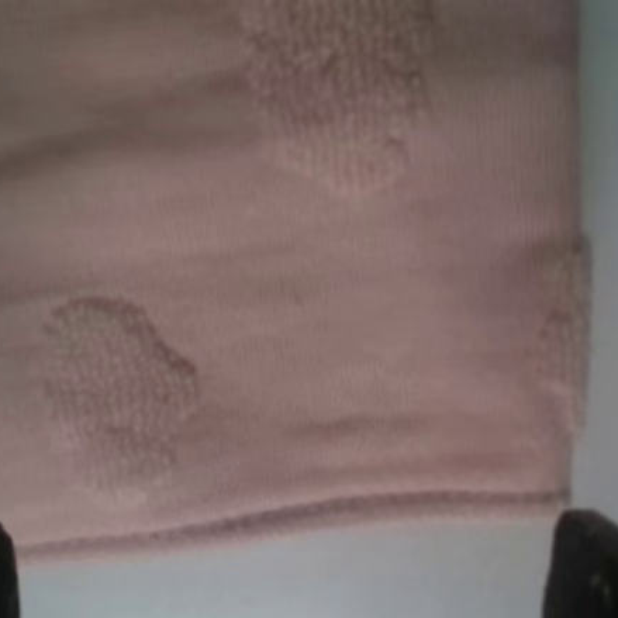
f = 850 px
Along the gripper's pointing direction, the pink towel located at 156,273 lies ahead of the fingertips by 0.05 meters.
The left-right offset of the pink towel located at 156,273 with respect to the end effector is 0.02 meters left.
